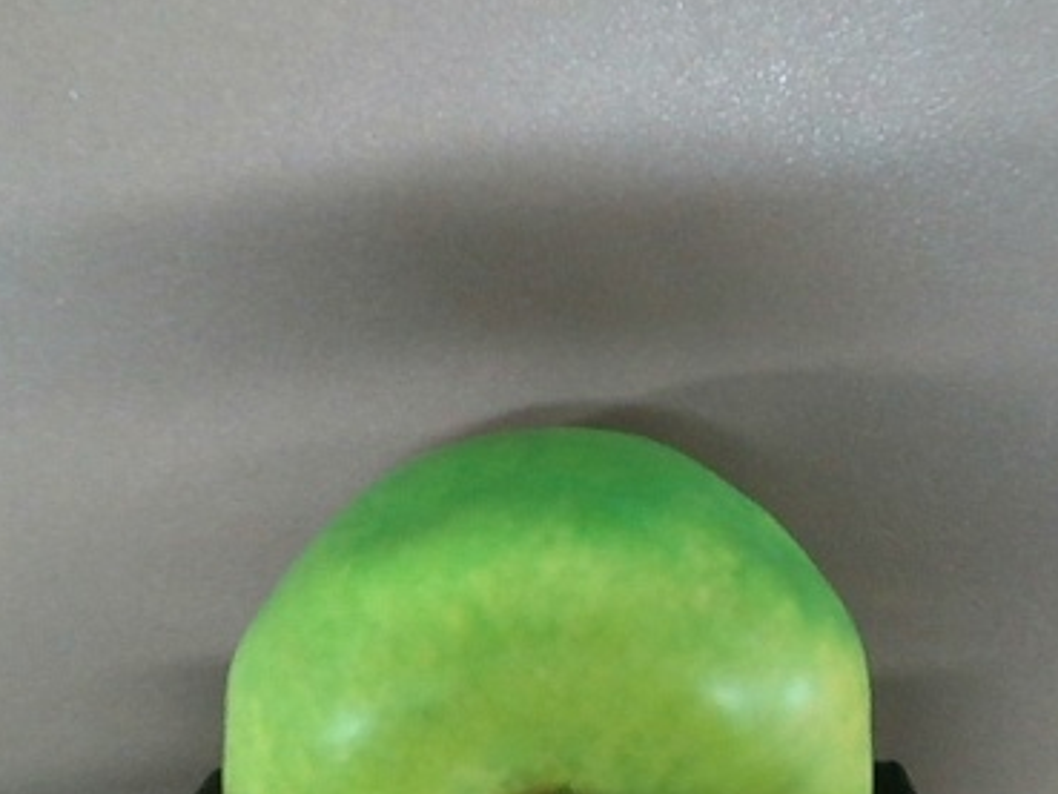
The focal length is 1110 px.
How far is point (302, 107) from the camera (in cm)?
17.1
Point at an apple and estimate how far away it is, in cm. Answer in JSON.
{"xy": [551, 726], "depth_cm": 11.7}
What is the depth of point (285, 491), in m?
0.182
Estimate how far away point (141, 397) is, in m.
0.181
